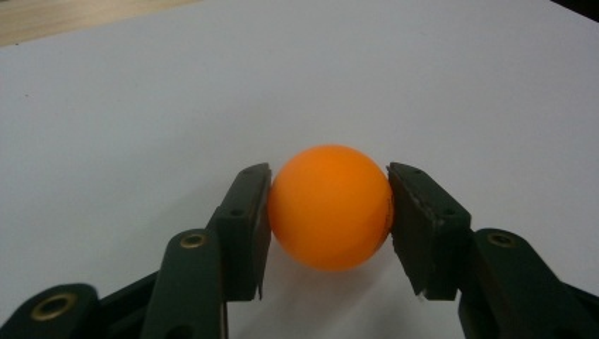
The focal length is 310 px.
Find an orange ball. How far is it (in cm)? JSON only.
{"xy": [329, 197], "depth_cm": 7.1}
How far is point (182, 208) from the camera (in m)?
0.129
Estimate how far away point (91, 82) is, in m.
0.164
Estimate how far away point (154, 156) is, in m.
0.142
